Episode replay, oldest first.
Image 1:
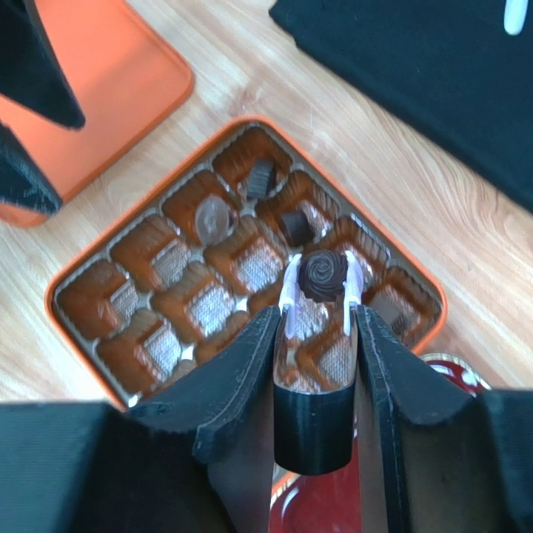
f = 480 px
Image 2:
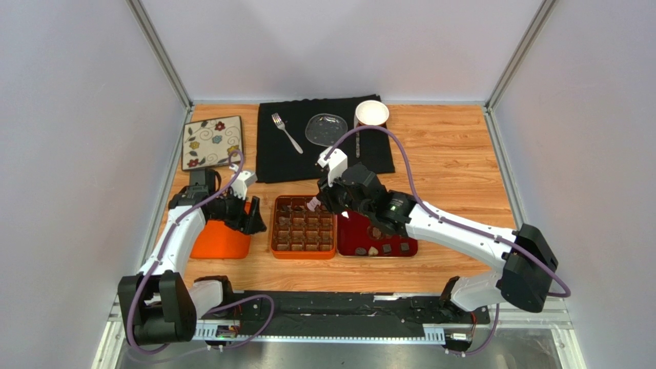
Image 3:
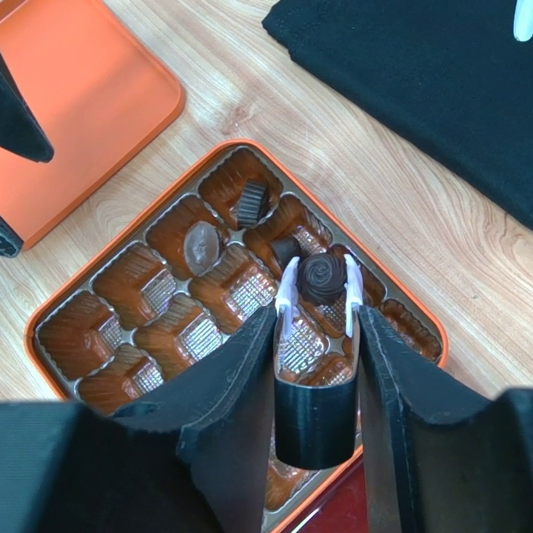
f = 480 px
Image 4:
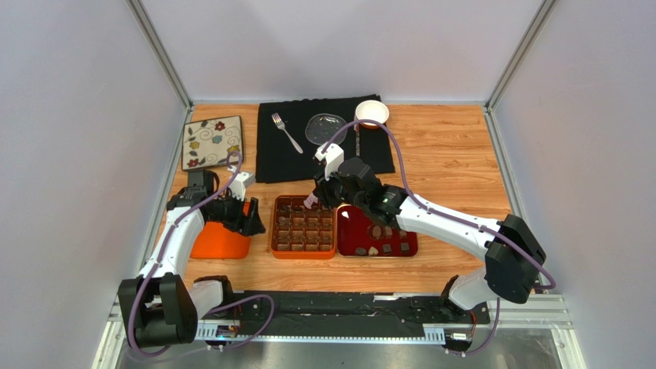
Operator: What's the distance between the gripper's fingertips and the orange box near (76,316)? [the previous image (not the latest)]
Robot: about 0.202 m
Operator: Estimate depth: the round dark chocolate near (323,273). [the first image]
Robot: about 0.135 m
